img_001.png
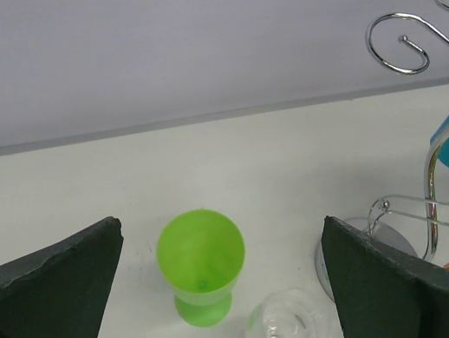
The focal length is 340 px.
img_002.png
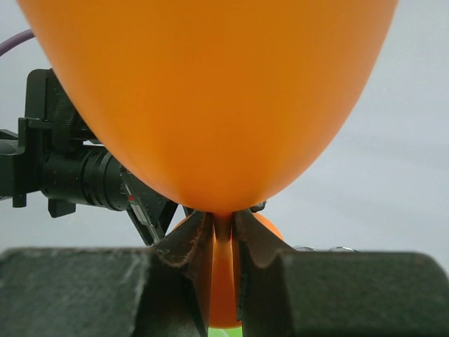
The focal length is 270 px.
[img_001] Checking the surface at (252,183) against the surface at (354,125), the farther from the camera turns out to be the surface at (354,125).
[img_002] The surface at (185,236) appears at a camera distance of 4 in.
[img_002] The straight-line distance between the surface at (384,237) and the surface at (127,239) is 26 in.
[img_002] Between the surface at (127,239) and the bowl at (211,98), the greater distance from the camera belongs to the surface at (127,239).
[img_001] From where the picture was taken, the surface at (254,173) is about 23 in away.
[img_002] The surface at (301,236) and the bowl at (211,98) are 31 in apart.
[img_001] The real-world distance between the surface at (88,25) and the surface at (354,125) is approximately 19 in.
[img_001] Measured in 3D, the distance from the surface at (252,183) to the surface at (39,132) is 15 in.
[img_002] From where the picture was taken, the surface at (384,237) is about 24 in away.
